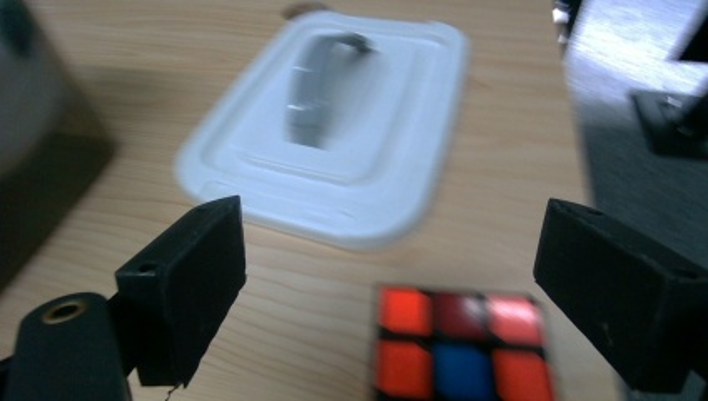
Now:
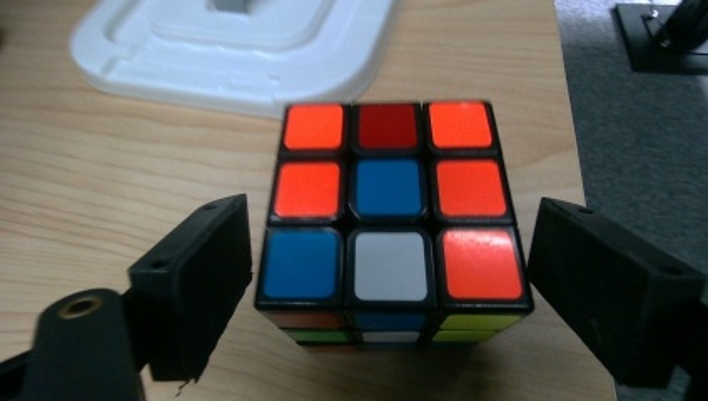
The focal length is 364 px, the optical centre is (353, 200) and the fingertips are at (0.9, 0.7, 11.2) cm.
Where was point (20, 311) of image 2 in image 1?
out of view
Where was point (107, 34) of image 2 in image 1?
[206, 158]
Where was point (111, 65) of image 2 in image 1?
[208, 188]
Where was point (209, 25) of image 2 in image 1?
[288, 157]
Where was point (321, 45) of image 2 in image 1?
[381, 184]
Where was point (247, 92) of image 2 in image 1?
[322, 225]
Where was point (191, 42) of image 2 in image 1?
[272, 170]
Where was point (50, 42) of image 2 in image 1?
[159, 157]
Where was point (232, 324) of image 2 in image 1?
out of view
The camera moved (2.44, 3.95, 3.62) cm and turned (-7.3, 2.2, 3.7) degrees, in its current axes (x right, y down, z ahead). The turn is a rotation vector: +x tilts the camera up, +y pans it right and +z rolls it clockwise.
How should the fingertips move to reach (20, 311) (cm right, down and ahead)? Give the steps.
Match in image 1: out of view, so can't triangulate
Depth by eye ≈ 13.3 cm
Right of the camera = (x - centre x) · depth / focal length = (20 - 353) · 13.3 / 364 = -12.2 cm
Down from the camera = (y - centre y) · depth / focal length = (311 - 200) · 13.3 / 364 = 4.1 cm
From the fingertips = (right, down, depth) - fingertips = (-12.2, 4.1, 13.3) - (0.9, 0.7, 11.2) = (-13.1, 3.4, 2.1) cm
Is that point where the fingertips would close? no
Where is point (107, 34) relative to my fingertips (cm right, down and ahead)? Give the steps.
Match in image 1: (206, 158)
Lens distortion: small
Corrected for the turn = (206, 158) rotated by (7.3, -2.2, -3.7) degrees = (182, 119)
Shift in y = 119 - 34 = 85 px
Pixels from centre = 119 - 200 = -81 px
Depth = (focal length · move down - pixels from centre · move ahead) / shift = (364 · 3.95 - (-81) · 3.62) / 85 = (1437.8 - (-293.22)) / 85 = 1731.02 / 85 = 20.4 cm
Right of the camera = (x - centre x) · depth / focal length = (107 - 353) · 20.4 / 364 = -13.8 cm
Down from the camera = (y - centre y) · depth / focal length = (34 - 200) · 20.4 / 364 = -9.3 cm
From the fingertips = (right, down, depth) - fingertips = (-13.8, -9.3, 20.4) - (0.9, 0.7, 11.2) = (-14.7, -10.0, 9.2) cm
Is that point where the fingertips would close? no
